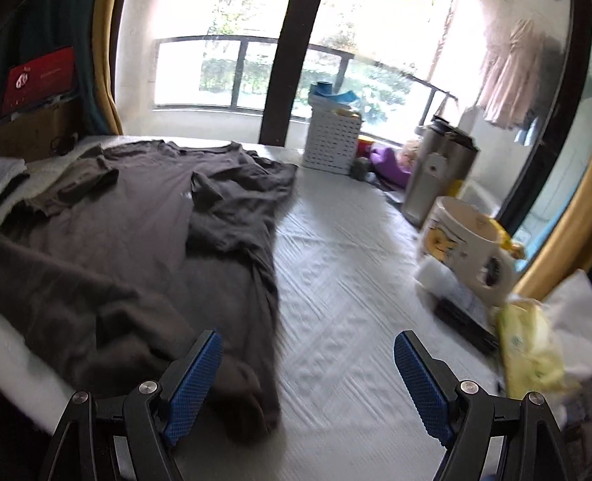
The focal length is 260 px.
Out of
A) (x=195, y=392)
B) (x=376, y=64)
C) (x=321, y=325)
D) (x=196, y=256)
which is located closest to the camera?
(x=195, y=392)

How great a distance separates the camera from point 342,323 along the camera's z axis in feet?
0.700

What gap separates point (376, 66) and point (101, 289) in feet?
6.820

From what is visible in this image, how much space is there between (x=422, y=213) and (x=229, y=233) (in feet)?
0.870

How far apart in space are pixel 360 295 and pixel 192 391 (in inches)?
7.74

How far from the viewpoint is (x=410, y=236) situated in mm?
344

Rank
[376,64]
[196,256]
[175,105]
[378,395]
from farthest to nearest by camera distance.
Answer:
[175,105] > [376,64] > [196,256] > [378,395]

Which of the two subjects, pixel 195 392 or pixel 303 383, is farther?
pixel 303 383

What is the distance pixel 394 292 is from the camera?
0.827ft

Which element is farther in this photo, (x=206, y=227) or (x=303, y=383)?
(x=206, y=227)

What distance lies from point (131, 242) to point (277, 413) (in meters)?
0.228

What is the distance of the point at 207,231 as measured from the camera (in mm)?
269

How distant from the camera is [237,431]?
0.131 metres

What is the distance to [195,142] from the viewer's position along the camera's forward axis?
52.1 cm

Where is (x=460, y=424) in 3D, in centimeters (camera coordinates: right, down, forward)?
(4.9, 5.3, 5.0)

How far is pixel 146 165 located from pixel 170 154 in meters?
0.058

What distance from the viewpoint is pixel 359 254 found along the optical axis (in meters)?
0.295

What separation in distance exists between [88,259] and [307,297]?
23.7cm

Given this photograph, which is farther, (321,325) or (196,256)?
(196,256)

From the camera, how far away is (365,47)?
1.469 m

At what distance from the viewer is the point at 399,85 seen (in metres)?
1.637

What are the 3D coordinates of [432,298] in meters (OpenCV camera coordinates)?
(0.151, 0.061, 0.252)

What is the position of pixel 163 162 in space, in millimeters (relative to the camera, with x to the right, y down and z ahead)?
(-236, -144, 406)
